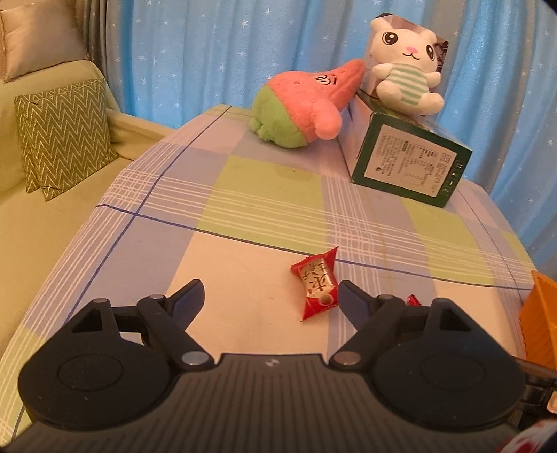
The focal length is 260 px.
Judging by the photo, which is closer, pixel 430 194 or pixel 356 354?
pixel 356 354

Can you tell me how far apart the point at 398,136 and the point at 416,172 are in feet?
0.24

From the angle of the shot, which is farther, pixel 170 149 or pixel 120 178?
pixel 170 149

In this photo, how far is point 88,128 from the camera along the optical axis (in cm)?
76.7

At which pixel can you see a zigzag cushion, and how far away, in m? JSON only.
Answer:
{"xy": [63, 132], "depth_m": 0.670}

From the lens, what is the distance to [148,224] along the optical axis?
0.874 feet

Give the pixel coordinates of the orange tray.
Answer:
(540, 322)

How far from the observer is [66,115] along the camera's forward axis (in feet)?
2.17

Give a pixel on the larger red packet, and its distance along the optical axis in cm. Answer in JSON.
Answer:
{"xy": [316, 283], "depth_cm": 21.8}

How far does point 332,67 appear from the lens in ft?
2.15

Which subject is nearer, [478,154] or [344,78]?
[344,78]

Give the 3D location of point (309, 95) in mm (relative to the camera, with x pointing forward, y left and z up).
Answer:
(402, -64, 211)

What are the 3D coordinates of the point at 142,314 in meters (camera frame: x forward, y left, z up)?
(0.080, 0.046, -0.033)

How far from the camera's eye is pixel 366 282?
261mm

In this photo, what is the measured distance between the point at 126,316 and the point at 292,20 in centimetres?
78.9

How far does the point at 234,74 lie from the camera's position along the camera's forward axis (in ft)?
2.48

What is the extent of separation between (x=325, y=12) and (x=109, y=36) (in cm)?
94.3

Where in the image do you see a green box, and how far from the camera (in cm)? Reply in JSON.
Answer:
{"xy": [407, 167], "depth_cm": 37.9}

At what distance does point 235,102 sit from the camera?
81.5 centimetres

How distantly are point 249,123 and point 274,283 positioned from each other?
0.36 meters

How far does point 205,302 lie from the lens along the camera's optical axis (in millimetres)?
214

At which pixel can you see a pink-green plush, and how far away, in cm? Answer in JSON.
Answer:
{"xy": [299, 112], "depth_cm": 40.1}

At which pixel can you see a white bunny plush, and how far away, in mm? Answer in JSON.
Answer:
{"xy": [404, 73], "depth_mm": 322}
